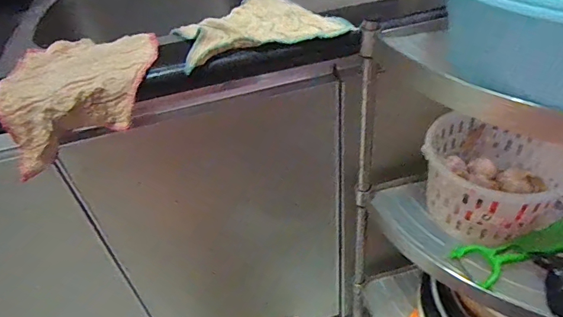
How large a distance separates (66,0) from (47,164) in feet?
1.044

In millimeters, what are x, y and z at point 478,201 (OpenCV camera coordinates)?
(237, 52, 494)

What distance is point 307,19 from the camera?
482mm

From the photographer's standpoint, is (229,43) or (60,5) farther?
(60,5)

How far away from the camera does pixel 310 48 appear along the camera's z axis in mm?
471

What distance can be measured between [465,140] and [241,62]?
1.197ft

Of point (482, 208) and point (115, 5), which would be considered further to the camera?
point (115, 5)

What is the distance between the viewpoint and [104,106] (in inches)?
17.37

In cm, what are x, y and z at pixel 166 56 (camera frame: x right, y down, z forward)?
(-13.6, -12.0, 48.0)

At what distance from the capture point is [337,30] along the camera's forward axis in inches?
18.44

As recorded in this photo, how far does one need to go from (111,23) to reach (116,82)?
0.399 metres

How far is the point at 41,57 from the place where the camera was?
468 millimetres

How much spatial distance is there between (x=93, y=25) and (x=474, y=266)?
727 millimetres

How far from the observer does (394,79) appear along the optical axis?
20.34 inches

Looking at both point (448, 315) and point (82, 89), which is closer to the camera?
point (82, 89)

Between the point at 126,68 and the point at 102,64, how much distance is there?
0.033 meters

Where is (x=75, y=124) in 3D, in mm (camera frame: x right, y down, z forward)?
(-222, -37, 436)

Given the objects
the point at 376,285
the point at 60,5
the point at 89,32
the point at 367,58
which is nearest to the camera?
the point at 367,58

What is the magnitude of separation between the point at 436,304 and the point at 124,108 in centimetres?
54.1

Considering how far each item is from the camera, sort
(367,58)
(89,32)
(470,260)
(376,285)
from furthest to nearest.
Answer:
(376,285) → (89,32) → (470,260) → (367,58)

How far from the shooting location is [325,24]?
18.63 inches

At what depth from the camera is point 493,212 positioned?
0.497 m

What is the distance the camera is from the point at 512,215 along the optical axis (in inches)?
19.29
